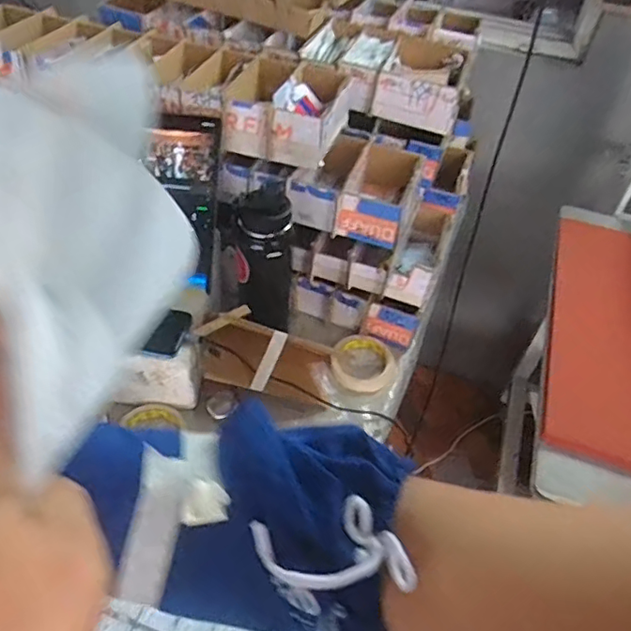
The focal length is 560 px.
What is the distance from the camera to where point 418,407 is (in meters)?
1.680

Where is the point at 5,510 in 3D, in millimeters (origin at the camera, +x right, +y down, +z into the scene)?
(-85, 53, 153)

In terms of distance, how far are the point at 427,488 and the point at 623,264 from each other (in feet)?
2.924

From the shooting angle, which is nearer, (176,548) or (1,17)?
(176,548)

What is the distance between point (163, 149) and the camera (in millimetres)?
792

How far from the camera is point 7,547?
0.146 m

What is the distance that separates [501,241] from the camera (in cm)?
163.0

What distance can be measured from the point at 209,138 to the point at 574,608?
72.1 cm

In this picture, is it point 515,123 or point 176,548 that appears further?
point 515,123

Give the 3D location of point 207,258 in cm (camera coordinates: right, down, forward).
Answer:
(-15.8, -8.4, 82.4)

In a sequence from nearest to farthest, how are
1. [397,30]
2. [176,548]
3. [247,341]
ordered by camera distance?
[176,548] → [247,341] → [397,30]

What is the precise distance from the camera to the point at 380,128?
947 mm

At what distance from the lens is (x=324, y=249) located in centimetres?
85.0

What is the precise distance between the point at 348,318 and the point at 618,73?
68.1 centimetres

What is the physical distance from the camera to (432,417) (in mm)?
1700

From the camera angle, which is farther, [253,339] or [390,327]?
[390,327]

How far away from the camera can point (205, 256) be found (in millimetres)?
826

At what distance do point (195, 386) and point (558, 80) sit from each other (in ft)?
3.371

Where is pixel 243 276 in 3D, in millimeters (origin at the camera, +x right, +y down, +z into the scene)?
(-100, -54, 775)

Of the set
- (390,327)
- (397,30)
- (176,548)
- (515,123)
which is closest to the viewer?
(176,548)

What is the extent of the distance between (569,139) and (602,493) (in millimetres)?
897

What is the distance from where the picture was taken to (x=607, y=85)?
1.076 meters

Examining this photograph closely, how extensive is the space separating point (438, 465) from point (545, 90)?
3.349ft
